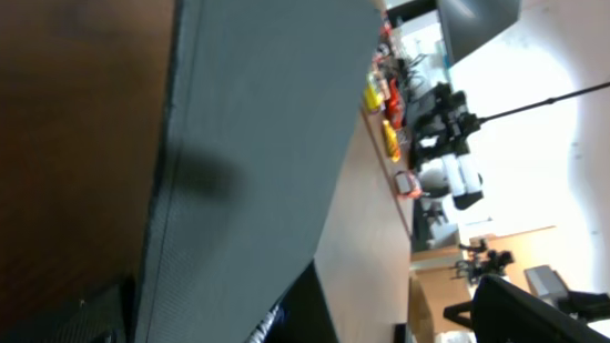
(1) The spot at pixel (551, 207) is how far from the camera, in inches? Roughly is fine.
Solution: It's about 122 inches away.
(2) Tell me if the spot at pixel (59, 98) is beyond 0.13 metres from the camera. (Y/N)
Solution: Y
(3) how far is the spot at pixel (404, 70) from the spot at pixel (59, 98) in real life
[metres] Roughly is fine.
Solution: About 1.61 metres.
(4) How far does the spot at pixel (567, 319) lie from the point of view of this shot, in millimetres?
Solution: Maybe 71 millimetres.
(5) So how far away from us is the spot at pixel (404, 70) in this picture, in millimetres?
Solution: Somewhere near 1649 millimetres.
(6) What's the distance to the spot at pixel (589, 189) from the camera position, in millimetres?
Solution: The spot at pixel (589, 189) sits about 2992 millimetres away.
